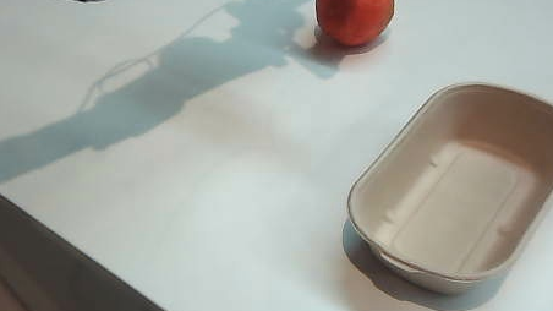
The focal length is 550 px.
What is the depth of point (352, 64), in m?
0.554
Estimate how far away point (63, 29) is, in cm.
65.8
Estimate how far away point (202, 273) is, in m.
0.415
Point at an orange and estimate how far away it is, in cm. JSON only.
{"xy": [356, 3], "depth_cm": 52.2}
